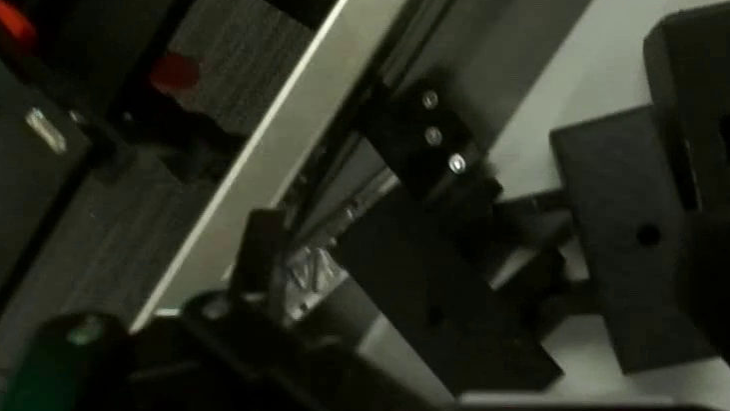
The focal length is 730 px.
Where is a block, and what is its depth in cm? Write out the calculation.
Pixel: (626, 270)
Opposite edges: (599, 117), (669, 367)
Size in the image = √((669 − 599)² + (367 − 117)²) = 260 px
True size ≈ 7.6 cm
Depth = focal length × true size / size in the image = 730 × 7.6 / 260 = 21.3 cm
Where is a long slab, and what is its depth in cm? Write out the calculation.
Pixel: (447, 294)
Opposite edges: (407, 341), (483, 276)
Size in the image = √((483 − 407)² + (341 − 276)²) = 100 px
True size ≈ 3.1 cm
Depth = focal length × true size / size in the image = 730 × 3.1 / 100 = 22.6 cm
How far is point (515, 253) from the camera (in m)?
0.26
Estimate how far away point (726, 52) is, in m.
0.21
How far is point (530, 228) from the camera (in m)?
0.26
